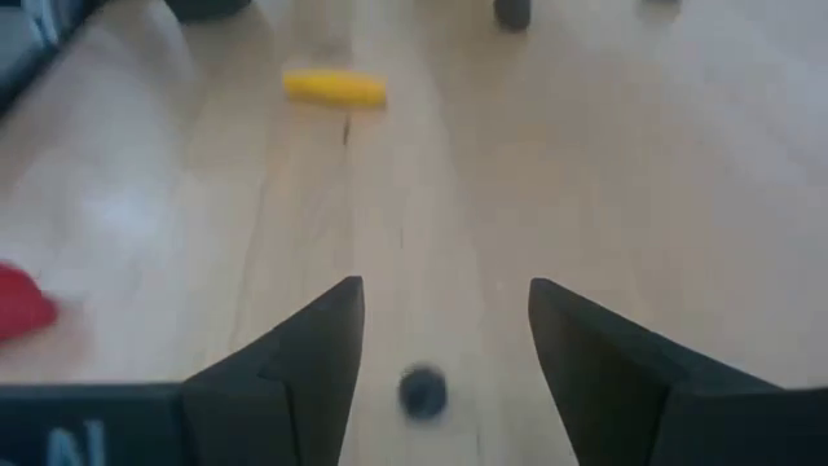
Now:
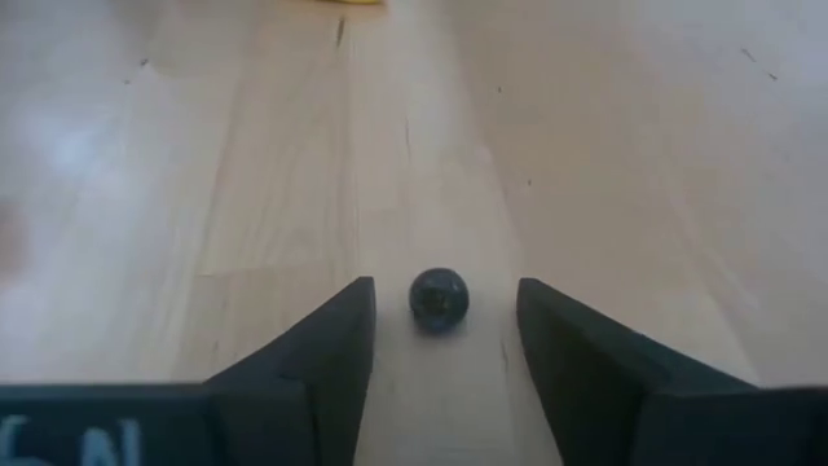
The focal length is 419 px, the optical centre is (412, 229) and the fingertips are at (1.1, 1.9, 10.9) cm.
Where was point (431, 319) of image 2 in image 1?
[415, 409]
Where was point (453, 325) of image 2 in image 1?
[433, 415]
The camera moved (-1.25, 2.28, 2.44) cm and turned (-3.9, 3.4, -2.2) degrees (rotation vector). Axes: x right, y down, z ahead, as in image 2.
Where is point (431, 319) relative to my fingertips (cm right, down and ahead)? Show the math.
In image 1: (415, 409)
Lens distortion: small
Corrected for the turn = (415, 409) rotated by (3.9, -3.4, 2.2) degrees = (384, 376)
Shift in y = 376 − 319 = 57 px
Pixels from centre = 376 − 229 = 147 px
Depth = (focal length × move down − pixels from centre × move ahead) / shift = (419 × 2.28 − 147 × 2.44) / 57 = (955.32 − 358.68) / 57 = 596.64 / 57 = 10.5 cm
Right of the camera = (x − centre x) × depth / focal length = (431 − 412) × 10.5 / 419 = 0.5 cm
Down from the camera = (y − centre y) × depth / focal length = (319 − 229) × 10.5 / 419 = 2.3 cm
Offset = (right, down, depth) − fingertips = (0.5, 2.3, 10.5) − (1.1, 1.9, 10.9) = (-0.6, 0.4, -0.4) cm
Between the fingers? yes
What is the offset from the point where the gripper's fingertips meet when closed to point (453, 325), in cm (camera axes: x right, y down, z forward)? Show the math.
In image 1: (433, 415)
Lens distortion: small
Corrected for the turn = (433, 415) rotated by (3.9, -3.4, 2.2) degrees = (401, 382)
Shift in y = 382 − 325 = 57 px
Pixels from centre = 382 − 229 = 153 px
Depth = (focal length × move down − pixels from centre × move ahead) / shift = (419 × 2.28 − 153 × 2.44) / 57 = (955.32 − 373.32) / 57 = 582 / 57 = 10.2 cm
Right of the camera = (x − centre x) × depth / focal length = (453 − 412) × 10.2 / 419 = 1.0 cm
Down from the camera = (y − centre y) × depth / focal length = (325 − 229) × 10.2 / 419 = 2.3 cm
Offset = (right, down, depth) − fingertips = (1.0, 2.3, 10.2) − (1.1, 1.9, 10.9) = (-0.1, 0.4, -0.7) cm
Between the fingers? yes
